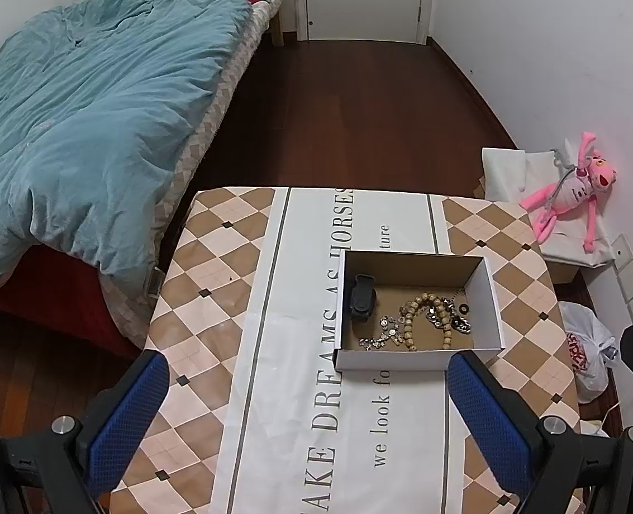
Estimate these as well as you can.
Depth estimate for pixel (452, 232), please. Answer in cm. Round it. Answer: That's 49 cm.
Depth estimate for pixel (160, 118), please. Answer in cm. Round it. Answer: That's 51 cm.
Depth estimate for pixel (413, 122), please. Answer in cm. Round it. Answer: That's 144 cm.
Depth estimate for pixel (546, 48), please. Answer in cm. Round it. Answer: That's 84 cm.
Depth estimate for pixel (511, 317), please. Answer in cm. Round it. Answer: That's 40 cm.
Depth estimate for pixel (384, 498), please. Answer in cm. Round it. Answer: That's 29 cm.
